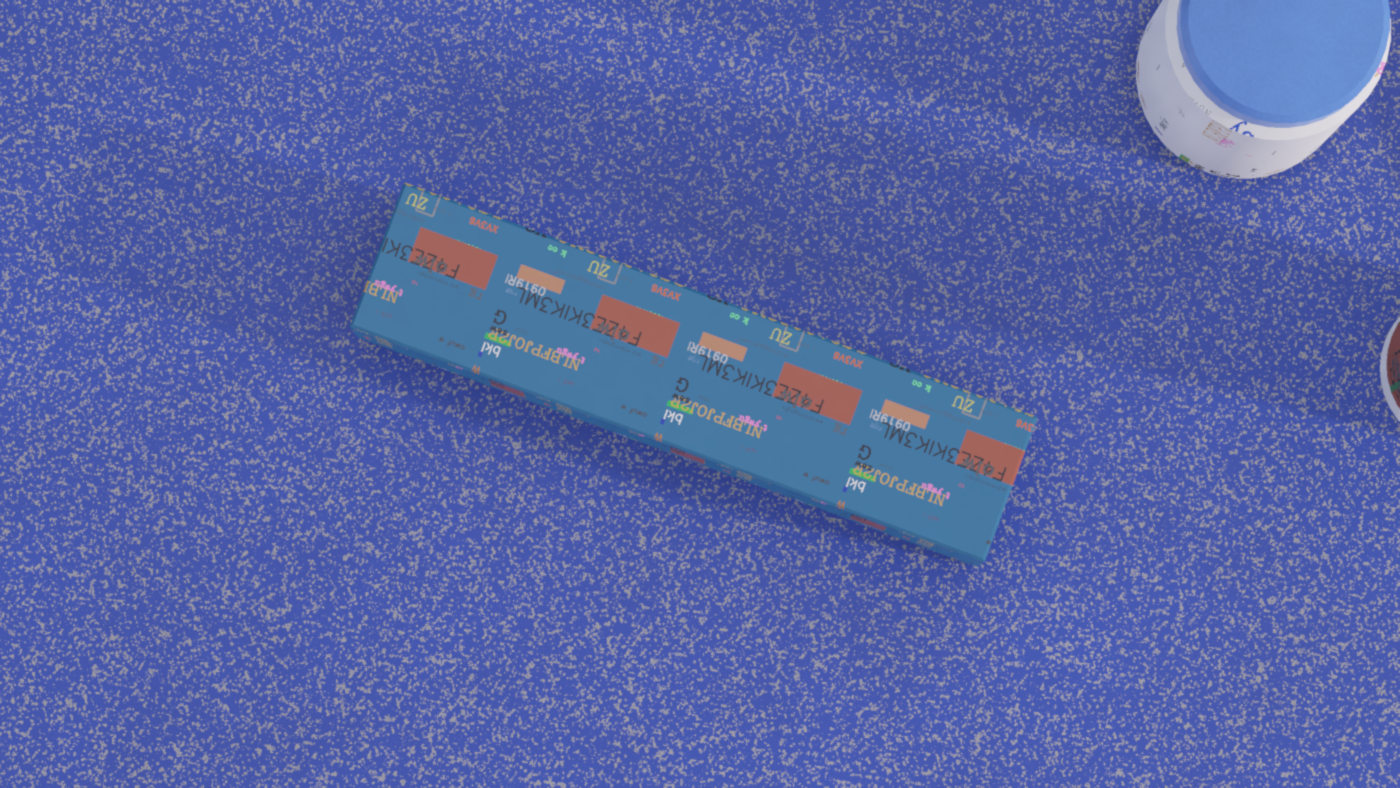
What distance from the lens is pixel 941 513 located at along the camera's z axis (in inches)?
61.25

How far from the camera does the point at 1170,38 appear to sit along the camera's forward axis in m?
1.501

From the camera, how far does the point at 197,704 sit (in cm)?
159.0

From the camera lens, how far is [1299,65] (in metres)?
1.482

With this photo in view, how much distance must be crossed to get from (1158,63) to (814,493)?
15.7 cm

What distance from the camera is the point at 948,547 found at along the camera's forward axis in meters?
1.556

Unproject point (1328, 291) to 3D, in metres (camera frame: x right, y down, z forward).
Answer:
(0.185, -0.030, 1.600)

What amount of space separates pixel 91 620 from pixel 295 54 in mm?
177

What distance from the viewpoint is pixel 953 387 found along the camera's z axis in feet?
5.113

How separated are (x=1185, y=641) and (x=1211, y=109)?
0.177 metres

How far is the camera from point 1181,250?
1.601 metres

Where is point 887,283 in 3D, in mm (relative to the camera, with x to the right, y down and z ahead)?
(55, -32, 1600)

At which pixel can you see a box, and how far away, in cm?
(692, 375), 155.8 cm

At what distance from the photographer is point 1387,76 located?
5.265ft

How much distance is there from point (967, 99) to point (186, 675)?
285mm
